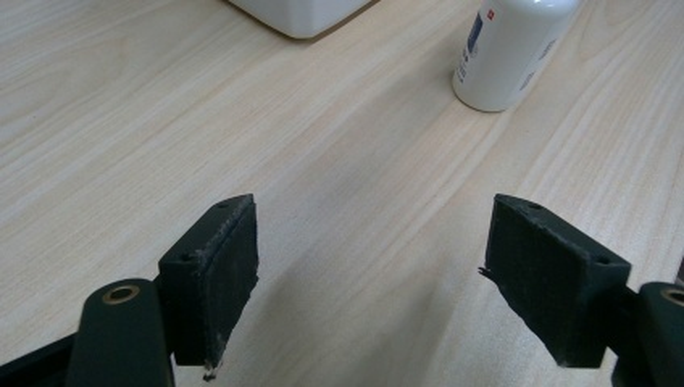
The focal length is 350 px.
what is distance of the spot at [152, 282] to the camera
Measure in millimeters.
=> 69
Of the spot at [360, 63] and the spot at [300, 191], is the latter farther from the camera? Yes or no?
=> no
distance from the spot at [152, 282] to the spot at [360, 63], in millimeters?
=> 139
how far away is the spot at [584, 212] from the camera in this shot
Measure in millimeters.
=> 138
How far is the spot at [447, 70] from me, looking through this camera, in millimeters?
=> 171
hey which is further back, the spot at [221, 65] or the spot at [641, 224]
=> spot at [221, 65]
